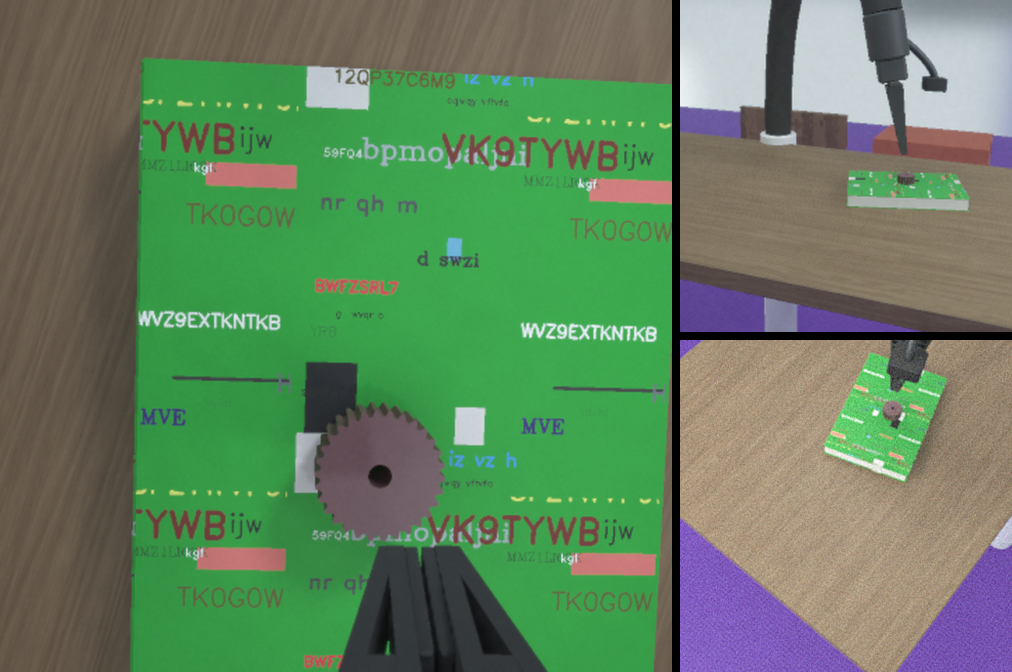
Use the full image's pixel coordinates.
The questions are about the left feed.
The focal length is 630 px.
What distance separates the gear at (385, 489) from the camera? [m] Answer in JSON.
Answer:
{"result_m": 0.149}
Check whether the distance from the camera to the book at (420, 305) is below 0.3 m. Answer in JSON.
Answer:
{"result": true}
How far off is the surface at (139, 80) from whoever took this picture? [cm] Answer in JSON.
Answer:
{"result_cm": 17.8}
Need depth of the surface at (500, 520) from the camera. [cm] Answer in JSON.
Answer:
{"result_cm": 16.5}
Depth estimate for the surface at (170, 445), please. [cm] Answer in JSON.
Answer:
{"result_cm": 16.2}
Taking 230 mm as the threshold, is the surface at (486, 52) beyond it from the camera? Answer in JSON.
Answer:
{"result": false}
